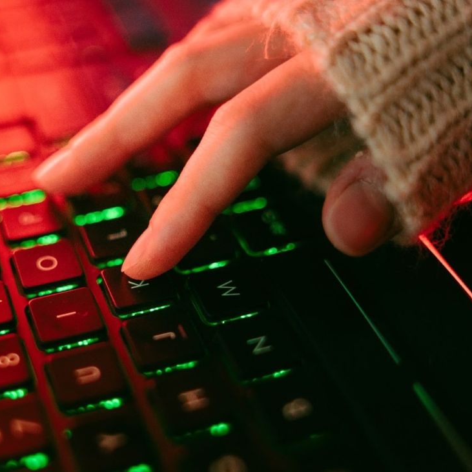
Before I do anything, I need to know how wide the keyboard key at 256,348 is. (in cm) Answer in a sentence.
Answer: The true width of the keyboard key at 256,348 is 1.4cm.
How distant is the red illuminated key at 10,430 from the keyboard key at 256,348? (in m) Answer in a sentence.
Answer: Measured point to point, the keyboard key at 256,348 and the red illuminated key at 10,430 are 0.053m apart.
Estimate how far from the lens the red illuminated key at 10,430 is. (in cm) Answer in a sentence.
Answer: In camera coordinates, the red illuminated key at 10,430 has a depth of 16.0cm.
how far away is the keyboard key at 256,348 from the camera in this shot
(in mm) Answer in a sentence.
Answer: The range from the camera to the keyboard key at 256,348 is 173mm.
